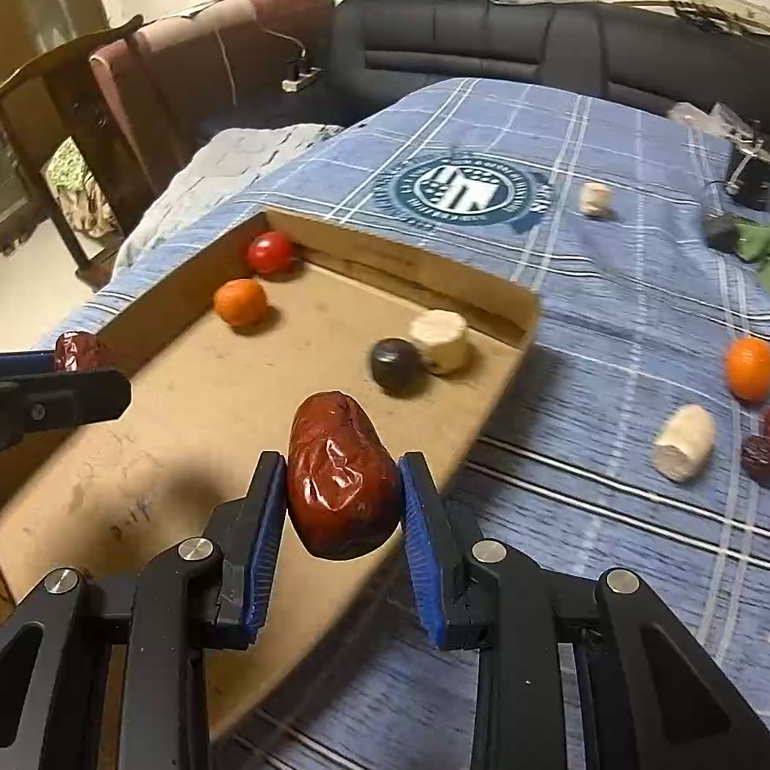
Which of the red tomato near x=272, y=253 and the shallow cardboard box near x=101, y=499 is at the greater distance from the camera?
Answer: the red tomato
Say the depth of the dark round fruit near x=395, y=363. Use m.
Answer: about 0.213m
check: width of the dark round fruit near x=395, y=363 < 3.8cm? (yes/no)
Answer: yes
